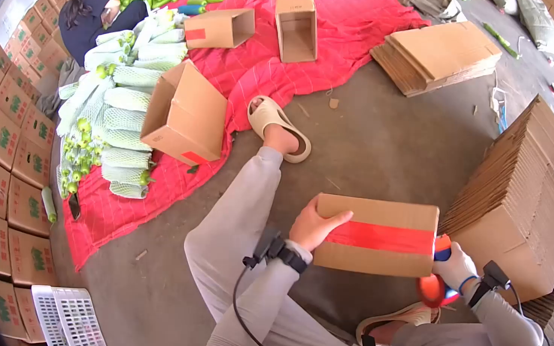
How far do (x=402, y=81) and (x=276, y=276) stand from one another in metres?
0.789

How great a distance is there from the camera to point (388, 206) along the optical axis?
412 mm

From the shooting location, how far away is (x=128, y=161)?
2.368 ft

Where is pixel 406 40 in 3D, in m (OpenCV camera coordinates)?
(0.478, -0.512, 0.673)

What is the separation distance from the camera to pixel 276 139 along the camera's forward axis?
27.51 inches

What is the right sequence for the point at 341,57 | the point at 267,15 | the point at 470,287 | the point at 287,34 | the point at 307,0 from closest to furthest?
the point at 470,287 < the point at 307,0 < the point at 341,57 < the point at 287,34 < the point at 267,15

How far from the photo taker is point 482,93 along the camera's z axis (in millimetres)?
735

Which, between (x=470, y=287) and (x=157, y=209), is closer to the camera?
(x=470, y=287)

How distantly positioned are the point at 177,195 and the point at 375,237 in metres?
0.661

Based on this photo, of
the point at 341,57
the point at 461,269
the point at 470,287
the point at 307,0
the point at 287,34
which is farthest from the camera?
the point at 287,34

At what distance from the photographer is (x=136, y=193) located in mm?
757

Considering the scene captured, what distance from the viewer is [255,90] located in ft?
2.835

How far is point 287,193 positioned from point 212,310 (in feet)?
1.404

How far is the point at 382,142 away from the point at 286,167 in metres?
0.345

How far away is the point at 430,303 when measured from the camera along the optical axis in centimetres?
37.8

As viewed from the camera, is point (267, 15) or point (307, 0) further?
point (267, 15)

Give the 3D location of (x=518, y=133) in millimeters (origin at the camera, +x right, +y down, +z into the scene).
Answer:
(751, -118, 412)

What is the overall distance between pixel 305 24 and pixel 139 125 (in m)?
0.864

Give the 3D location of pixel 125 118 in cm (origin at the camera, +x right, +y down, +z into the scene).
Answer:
(-55.8, -18.7, 69.1)

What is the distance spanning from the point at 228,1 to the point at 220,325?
164.5 centimetres

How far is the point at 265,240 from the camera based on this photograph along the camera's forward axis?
390 mm

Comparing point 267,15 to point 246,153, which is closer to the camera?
point 246,153

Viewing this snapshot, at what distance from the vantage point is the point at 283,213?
2.274 ft
